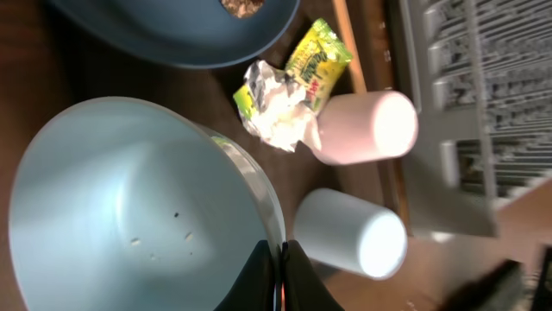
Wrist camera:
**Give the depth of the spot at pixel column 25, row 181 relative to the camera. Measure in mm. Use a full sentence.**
The spot at pixel column 25, row 181 appears at a camera distance of 104 millimetres.

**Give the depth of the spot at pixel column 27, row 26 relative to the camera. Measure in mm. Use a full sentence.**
The spot at pixel column 27, row 26 appears at a camera distance of 183 millimetres.

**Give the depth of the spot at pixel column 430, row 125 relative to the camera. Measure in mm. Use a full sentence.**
The spot at pixel column 430, row 125 appears at a camera distance of 323 millimetres.

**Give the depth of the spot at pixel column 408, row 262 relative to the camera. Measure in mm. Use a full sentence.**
The spot at pixel column 408, row 262 appears at a camera distance of 371 millimetres.

